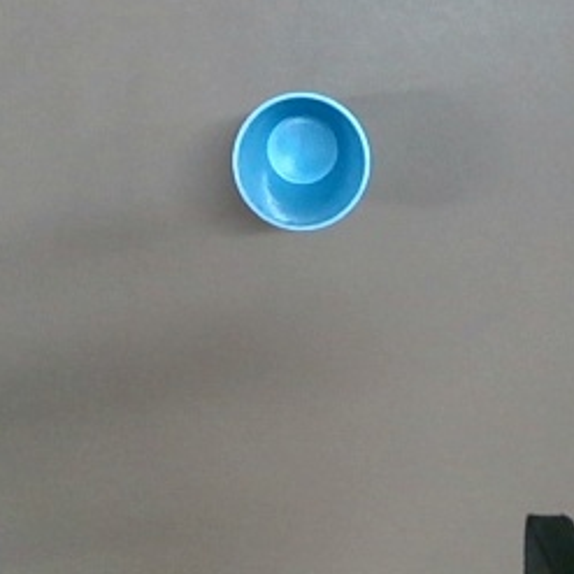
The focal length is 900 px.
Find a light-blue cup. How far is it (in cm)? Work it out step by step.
Position in the image: (300, 154)
Opposite edges: (302, 94), (302, 231)
Size in pixels = 231 - 94 = 137 px
Actual size: about 8.6 cm
Distance = focal length * actual size / size in pixels = 900 * 8.6 / 137 = 56.5 cm
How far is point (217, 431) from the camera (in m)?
0.641
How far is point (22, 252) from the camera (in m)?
0.624
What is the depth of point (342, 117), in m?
0.554
